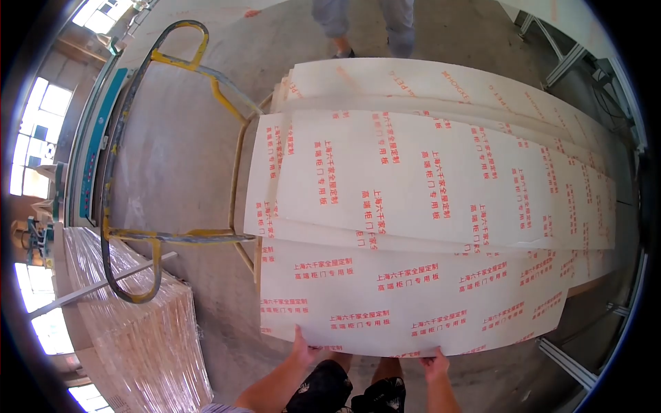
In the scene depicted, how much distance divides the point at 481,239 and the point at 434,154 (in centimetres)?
26.3

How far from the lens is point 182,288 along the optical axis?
3.472 ft

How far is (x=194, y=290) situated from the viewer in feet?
3.784

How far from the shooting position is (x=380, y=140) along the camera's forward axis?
1.769 feet

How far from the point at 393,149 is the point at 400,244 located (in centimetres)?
24.9

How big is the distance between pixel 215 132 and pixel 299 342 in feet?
4.200

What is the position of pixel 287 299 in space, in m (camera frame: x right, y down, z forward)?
(-0.139, 0.315, 0.606)

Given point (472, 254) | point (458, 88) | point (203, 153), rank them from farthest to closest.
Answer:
point (203, 153)
point (458, 88)
point (472, 254)

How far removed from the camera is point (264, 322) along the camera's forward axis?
612 mm

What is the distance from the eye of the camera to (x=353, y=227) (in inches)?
21.39

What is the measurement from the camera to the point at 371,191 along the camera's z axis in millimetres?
532

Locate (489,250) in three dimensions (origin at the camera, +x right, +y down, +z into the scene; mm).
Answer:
(448, 142, 462)

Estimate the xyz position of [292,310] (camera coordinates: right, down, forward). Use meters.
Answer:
(-0.126, 0.351, 0.599)

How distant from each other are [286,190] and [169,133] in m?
1.408

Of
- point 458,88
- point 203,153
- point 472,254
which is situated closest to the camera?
point 472,254

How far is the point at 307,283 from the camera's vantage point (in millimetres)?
598

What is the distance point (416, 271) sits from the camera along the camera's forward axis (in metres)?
0.533

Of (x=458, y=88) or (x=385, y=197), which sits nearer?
(x=385, y=197)

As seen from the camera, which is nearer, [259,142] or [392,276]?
[392,276]

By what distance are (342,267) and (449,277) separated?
31.6 cm

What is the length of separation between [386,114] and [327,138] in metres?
0.182

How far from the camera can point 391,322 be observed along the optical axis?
0.530 m
